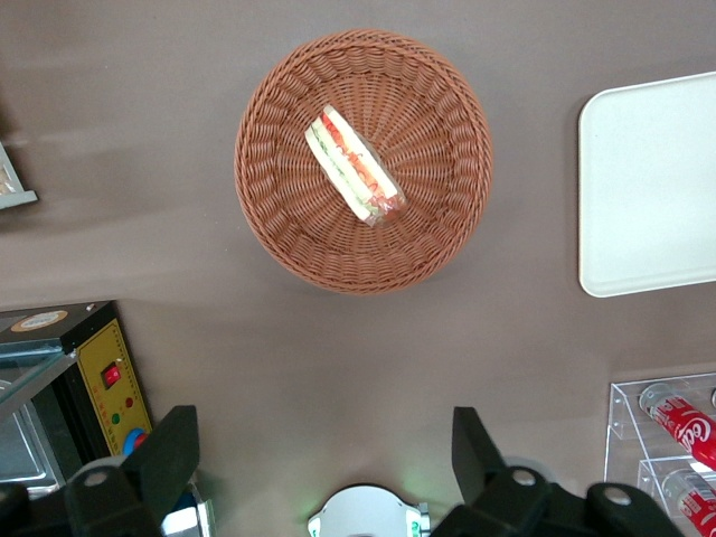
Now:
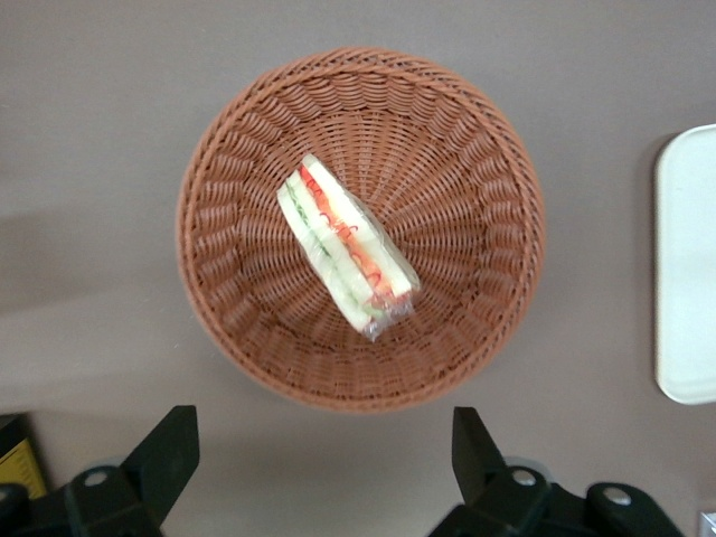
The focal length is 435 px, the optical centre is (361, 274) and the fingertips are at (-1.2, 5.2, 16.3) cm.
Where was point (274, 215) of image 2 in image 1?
[302, 150]
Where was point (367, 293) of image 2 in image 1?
[368, 196]
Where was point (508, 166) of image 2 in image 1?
[468, 115]
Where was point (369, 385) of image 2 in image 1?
[368, 275]
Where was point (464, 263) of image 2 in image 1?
[438, 188]
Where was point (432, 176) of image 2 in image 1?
[415, 122]
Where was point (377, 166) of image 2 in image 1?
[376, 114]
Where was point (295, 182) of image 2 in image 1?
[318, 125]
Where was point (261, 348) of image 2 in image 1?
[291, 247]
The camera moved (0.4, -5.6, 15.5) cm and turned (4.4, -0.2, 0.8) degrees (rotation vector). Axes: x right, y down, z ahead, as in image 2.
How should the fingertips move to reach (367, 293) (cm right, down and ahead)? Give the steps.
Same point in image 1: (368, 196)
Lens distortion: small
Corrected for the turn = (368, 196) rotated by (-4.4, 0.2, -0.8) degrees = (369, 230)
Disparity in y = 230 − 293 = -63 px
Pixels from centre = 230 − 274 = -44 px
Depth = (focal length × move down − pixels from centre × move ahead) ÷ disparity = (435 × (-5.6) − (-44) × 15.5) ÷ (-63) = (-2436 − (-682)) ÷ (-63) = -1754 ÷ (-63) = 27.8 cm
Right of the camera = (x − centre x) × depth ÷ focal length = (367 − 361) × 27.8 ÷ 435 = 0.4 cm
Down from the camera = (y − centre y) × depth ÷ focal length = (293 − 274) × 27.8 ÷ 435 = 1.2 cm
From the fingertips = (right, down, depth) − fingertips = (0.4, 1.2, 27.8) − (-1.2, 5.2, 16.3) = (1.6, -4.0, 11.5) cm
Between the fingers? no
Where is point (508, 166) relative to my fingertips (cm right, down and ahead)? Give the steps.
Same point in image 1: (468, 115)
Lens distortion: small
Corrected for the turn = (468, 115) rotated by (-4.4, 0.2, -0.8) degrees = (465, 150)
Disparity in x = 465 − 508 = -43 px
Pixels from centre = 465 − 361 = 104 px
Depth = (focal length × move right − pixels from centre × move ahead) ÷ disparity = (435 × 0.4 − 104 × 15.5) ÷ (-43) = (174 − 1612) ÷ (-43) = -1438 ÷ (-43) = 33.4 cm
Right of the camera = (x − centre x) × depth ÷ focal length = (508 − 361) × 33.4 ÷ 435 = 11.3 cm
Down from the camera = (y − centre y) × depth ÷ focal length = (166 − 274) × 33.4 ÷ 435 = -8.3 cm
From the fingertips = (right, down, depth) − fingertips = (11.3, -8.3, 33.4) − (-1.2, 5.2, 16.3) = (12.5, -13.5, 17.1) cm
Between the fingers? no
